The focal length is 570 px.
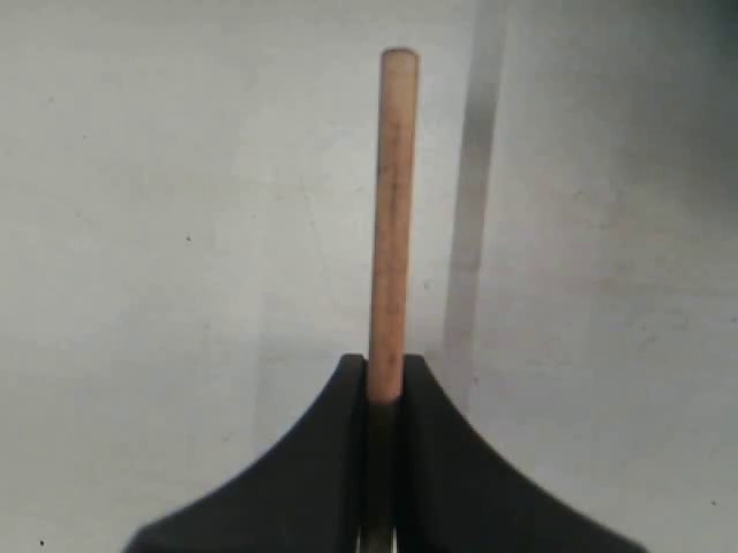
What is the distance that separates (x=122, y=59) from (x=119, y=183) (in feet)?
0.102

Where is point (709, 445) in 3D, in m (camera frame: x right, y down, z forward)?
(0.071, 0.039, 0.118)

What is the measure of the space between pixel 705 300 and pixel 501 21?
7.0 cm

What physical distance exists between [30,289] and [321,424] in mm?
118

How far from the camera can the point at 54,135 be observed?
0.152m

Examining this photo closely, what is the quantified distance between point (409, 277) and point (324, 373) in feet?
0.110

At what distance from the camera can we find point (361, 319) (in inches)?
5.34

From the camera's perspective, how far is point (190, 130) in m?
0.140

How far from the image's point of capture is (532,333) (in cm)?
12.5

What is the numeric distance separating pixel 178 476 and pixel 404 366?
87mm

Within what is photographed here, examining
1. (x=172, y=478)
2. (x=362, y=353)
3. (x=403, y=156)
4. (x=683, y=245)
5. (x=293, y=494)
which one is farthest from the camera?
(x=172, y=478)

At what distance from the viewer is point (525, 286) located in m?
0.124

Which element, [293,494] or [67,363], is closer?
[293,494]

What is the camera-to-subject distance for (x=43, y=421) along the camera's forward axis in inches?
6.64

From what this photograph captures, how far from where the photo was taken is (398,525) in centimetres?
9.6

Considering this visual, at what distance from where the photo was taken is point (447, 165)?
0.124 metres

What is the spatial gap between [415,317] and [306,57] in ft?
0.212

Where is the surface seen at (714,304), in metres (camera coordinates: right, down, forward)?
(0.069, 0.010, 0.114)

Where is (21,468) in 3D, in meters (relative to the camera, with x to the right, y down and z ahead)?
(-0.105, 0.065, 0.174)

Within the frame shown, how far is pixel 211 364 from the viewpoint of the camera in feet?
0.491

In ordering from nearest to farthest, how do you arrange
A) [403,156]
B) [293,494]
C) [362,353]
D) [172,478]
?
[293,494], [403,156], [362,353], [172,478]

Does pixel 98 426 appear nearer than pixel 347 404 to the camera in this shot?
No

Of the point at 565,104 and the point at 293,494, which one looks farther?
the point at 565,104
